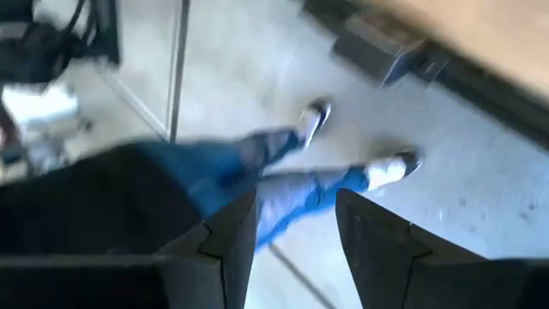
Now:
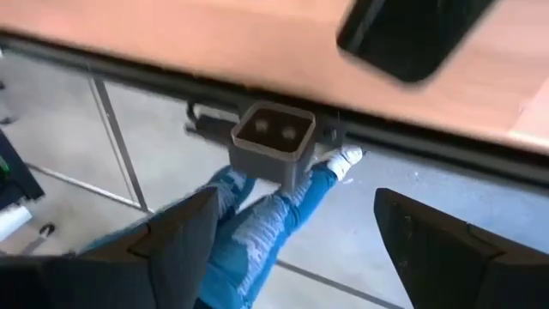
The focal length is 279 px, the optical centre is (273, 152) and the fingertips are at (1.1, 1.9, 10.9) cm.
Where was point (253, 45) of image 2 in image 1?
out of view
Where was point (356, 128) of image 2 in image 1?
[453, 69]
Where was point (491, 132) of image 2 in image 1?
out of view
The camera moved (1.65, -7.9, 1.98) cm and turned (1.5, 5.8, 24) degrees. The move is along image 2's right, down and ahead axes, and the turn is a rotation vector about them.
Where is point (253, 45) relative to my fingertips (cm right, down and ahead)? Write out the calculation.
Same point in image 1: out of view, so can't triangulate
Depth ~ 18.4 cm
Right of the camera = (x - centre x) * depth / focal length = (253 - 273) * 18.4 / 279 = -1.3 cm
Down from the camera = (y - centre y) * depth / focal length = (45 - 152) * 18.4 / 279 = -7.1 cm
From the fingertips = (right, down, depth) - fingertips = (-1.3, -7.1, 18.4) - (1.1, 1.9, 10.9) = (-2.4, -9.0, 7.5) cm
Between the fingers? no
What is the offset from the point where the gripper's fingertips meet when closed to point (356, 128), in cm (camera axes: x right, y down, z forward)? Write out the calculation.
Same point in image 1: (453, 69)
Lens distortion: small
Without the rotation = (453, 69) rotated by (-1.5, -5.8, -24) degrees = (371, 24)
Disparity in y = 24 - 128 = -104 px
Pixels from centre = 24 - 152 = -128 px
Depth = (focal length * move down - pixels from centre * move ahead) / disparity = (279 * (-7.9) - (-128) * 1.98) / (-104) = (-2204.1 - (-253.44)) / (-104) = -1950.66 / (-104) = 18.8 cm
Right of the camera = (x - centre x) * depth / focal length = (356 - 273) * 18.8 / 279 = 5.6 cm
Down from the camera = (y - centre y) * depth / focal length = (128 - 152) * 18.8 / 279 = -1.6 cm
From the fingertips = (right, down, depth) - fingertips = (5.6, -1.6, 18.8) - (1.1, 1.9, 10.9) = (4.5, -3.5, 7.9) cm
Between the fingers? no
